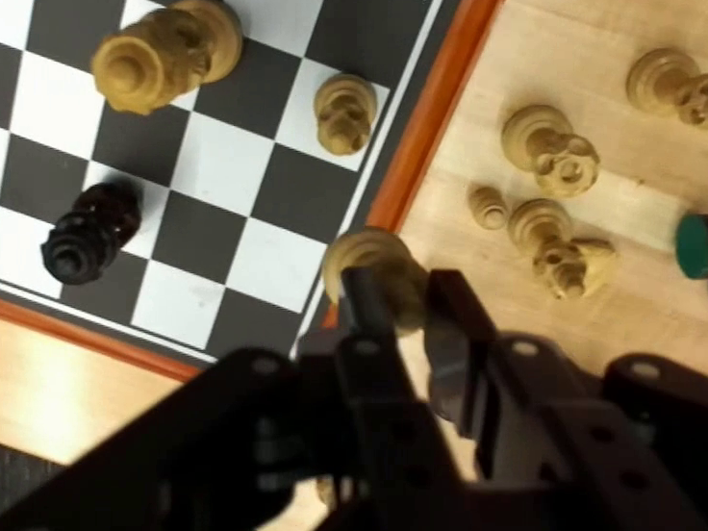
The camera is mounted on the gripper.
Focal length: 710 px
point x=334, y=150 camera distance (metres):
0.255
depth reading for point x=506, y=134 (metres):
0.327
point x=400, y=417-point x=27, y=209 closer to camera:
point x=400, y=417
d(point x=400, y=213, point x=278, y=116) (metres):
0.073
